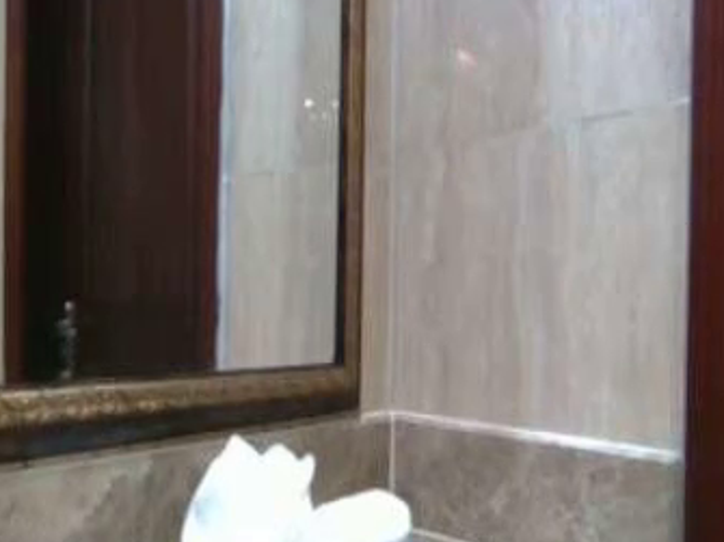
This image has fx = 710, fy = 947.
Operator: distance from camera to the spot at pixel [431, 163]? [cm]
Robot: Approx. 98.3 centimetres
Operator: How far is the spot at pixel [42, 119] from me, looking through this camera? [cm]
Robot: Approx. 160.1 centimetres
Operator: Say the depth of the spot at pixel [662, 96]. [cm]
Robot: Approx. 82.6 centimetres
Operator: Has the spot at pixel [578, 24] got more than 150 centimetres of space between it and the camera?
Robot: No
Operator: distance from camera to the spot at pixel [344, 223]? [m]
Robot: Approx. 0.890 metres
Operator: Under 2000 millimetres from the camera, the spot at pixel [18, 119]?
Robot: Yes
